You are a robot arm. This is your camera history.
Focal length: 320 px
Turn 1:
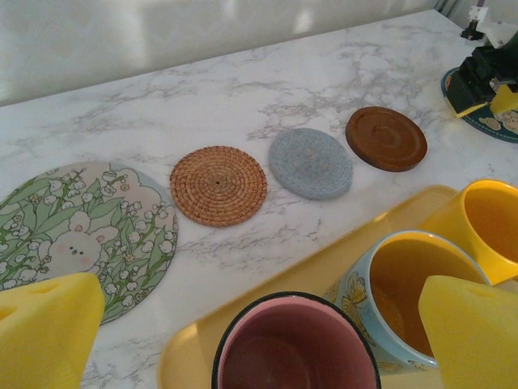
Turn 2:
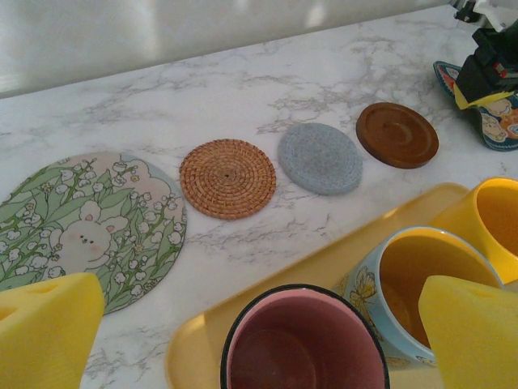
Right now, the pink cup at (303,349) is 19.5 centimetres from the gripper tips.
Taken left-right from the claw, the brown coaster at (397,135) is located 17.8 centimetres right.
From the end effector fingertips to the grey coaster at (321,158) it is 30.7 centimetres.
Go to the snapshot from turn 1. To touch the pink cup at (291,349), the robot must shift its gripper 2.5 centimetres right, 16.8 centimetres down and 9.5 centimetres forward.
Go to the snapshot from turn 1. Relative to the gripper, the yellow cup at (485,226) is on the right.
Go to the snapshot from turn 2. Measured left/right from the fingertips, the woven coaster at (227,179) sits 3.9 centimetres left.
